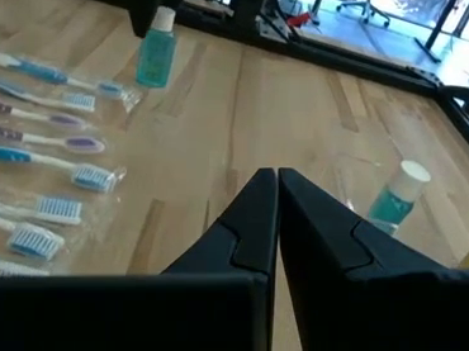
Seen from the camera, would moving rightward make the gripper's sideways miss of the white cap at (408,181) worse?
=> no
If columns are counted from the image's right edge, is the small blue bottle at (159,44)'s column number minus the white cap at (408,181)'s positive or negative?
=> positive
If the robot must leave behind whichever item appears nearer the top of the photo, which of the small blue bottle at (159,44) or the white cap at (408,181) does it take?
=> the white cap
During a left-to-right gripper sweep in the camera's view, is the small blue bottle at (159,44) reached before or after the gripper's present spot?
=> before
With a depth crop keeping only points farther than some threshold, which of the white cap at (408,181) or the small blue bottle at (159,44) could be kept while the other is removed?
=> the small blue bottle
